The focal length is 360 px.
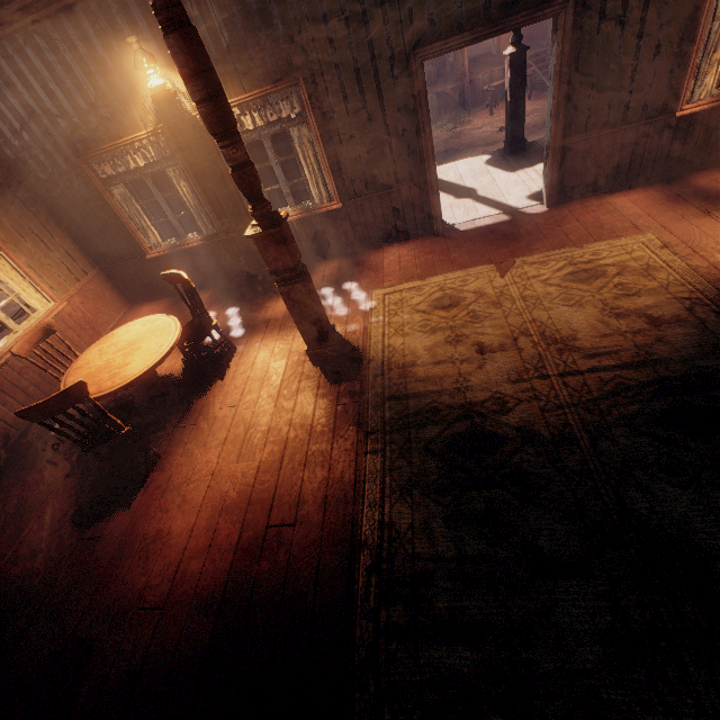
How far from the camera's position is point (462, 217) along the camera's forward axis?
5.90 meters

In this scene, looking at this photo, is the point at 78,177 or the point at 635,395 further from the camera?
the point at 78,177

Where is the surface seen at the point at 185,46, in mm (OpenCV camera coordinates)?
(-1191, -2133, 2451)

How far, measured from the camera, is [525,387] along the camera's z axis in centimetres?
323

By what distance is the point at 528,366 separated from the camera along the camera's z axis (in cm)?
339

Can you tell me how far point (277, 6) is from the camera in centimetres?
410

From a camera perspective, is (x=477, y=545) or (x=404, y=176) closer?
(x=477, y=545)

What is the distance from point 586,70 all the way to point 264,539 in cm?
626

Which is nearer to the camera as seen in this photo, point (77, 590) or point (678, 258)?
point (77, 590)

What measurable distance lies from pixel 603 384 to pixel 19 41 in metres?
7.61

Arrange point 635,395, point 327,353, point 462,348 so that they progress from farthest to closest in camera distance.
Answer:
1. point 327,353
2. point 462,348
3. point 635,395

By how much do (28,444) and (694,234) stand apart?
8603 millimetres

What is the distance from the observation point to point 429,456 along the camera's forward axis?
3002mm

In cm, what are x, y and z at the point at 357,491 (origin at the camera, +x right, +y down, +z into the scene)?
(-2, 110, 301)

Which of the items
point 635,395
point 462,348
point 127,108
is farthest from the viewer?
point 127,108

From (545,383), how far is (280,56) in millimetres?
4866

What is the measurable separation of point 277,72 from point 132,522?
5.38 metres

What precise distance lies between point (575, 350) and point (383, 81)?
13.1 feet

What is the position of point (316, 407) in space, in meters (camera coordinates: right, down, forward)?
(-0.46, 0.51, 3.81)

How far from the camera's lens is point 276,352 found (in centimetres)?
470

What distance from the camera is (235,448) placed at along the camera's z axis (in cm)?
371

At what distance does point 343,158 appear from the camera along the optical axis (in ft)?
16.9

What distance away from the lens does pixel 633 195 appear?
5.04 metres
